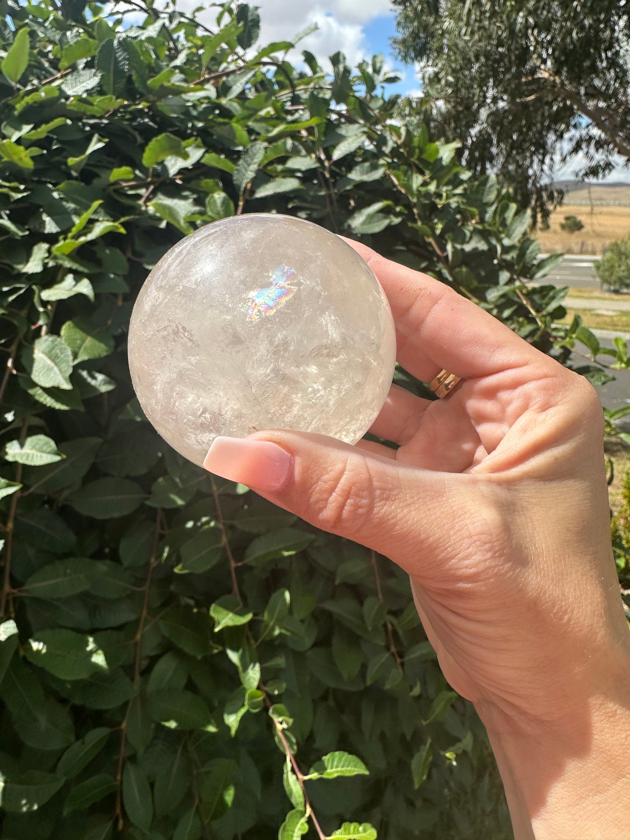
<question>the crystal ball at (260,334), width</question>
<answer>about 2.8 inches</answer>
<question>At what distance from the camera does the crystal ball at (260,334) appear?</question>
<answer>about 8.7 inches</answer>
